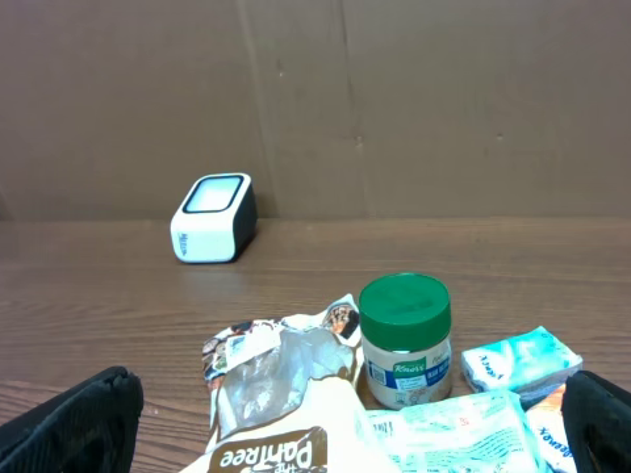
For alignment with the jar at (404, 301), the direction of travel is right.
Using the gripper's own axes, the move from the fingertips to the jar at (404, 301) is 2.9 cm to the right, 9.5 cm down and 18.0 cm forward.
